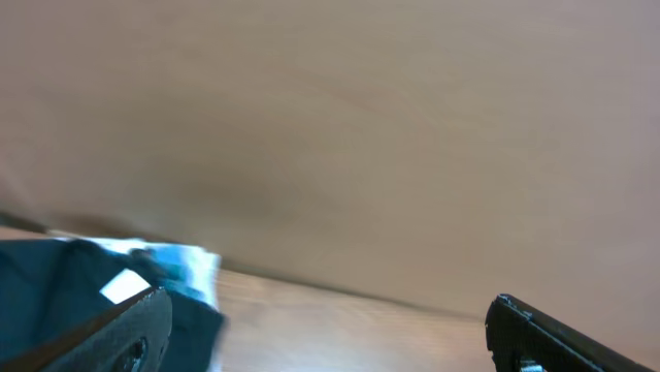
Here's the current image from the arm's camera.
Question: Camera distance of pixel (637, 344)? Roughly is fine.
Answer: 67 centimetres

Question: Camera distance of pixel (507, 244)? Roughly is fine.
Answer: 46 centimetres

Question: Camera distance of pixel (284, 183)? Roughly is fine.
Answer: 41 centimetres

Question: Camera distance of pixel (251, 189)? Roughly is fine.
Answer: 43 centimetres

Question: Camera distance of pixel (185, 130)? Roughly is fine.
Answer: 36 centimetres

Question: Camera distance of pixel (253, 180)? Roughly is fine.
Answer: 41 centimetres

